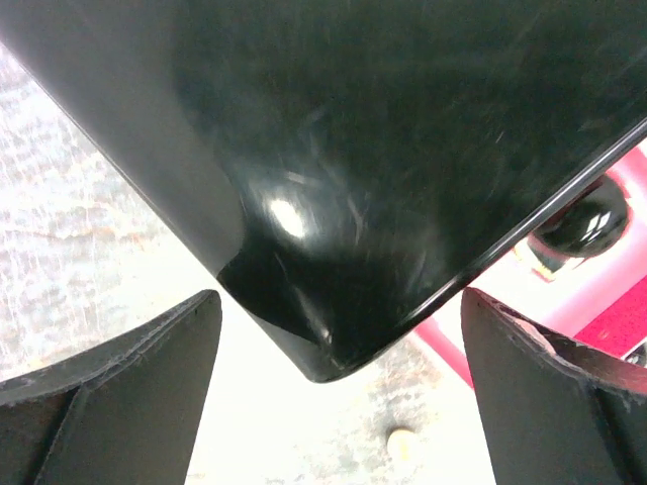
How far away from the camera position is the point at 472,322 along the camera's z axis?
0.433ft

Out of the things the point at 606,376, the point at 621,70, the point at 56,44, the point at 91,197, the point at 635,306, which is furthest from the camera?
the point at 91,197

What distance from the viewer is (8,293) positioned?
0.325 metres

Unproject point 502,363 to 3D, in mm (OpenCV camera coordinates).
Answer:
(45, 30, 106)

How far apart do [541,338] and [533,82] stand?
5.9 centimetres

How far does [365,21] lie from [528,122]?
4.5 cm

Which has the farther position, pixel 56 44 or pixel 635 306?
pixel 635 306

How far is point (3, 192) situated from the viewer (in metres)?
0.316

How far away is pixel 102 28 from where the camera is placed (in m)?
0.112

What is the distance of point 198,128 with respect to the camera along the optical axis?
0.365 feet

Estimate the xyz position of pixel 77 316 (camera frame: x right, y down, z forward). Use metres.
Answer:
(-0.177, 0.054, 0.321)

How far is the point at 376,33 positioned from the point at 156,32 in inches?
2.12

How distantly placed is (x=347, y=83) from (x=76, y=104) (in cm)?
7.8

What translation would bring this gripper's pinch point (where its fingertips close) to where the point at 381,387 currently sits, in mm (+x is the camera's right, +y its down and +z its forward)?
(36, 83, 155)

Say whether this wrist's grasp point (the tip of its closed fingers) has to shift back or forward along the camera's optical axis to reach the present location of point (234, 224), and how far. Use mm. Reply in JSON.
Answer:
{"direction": "back", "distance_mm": 34}

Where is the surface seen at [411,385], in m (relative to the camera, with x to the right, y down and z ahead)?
(0.062, 0.100, 0.302)

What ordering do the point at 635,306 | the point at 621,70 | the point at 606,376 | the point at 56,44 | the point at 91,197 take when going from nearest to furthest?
the point at 606,376 < the point at 621,70 < the point at 56,44 < the point at 635,306 < the point at 91,197

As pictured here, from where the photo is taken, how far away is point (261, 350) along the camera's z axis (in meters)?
0.310

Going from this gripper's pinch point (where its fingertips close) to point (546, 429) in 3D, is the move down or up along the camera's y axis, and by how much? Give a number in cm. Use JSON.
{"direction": "down", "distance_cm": 1.8}

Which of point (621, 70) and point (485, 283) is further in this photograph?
point (485, 283)

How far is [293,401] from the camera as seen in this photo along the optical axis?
31.2 centimetres

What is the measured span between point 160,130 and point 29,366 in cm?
30.2

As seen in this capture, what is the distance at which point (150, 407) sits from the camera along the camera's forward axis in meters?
0.096

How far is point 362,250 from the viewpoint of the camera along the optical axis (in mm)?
109

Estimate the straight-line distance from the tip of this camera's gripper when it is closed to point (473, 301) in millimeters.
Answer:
44

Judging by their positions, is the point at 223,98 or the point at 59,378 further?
the point at 223,98
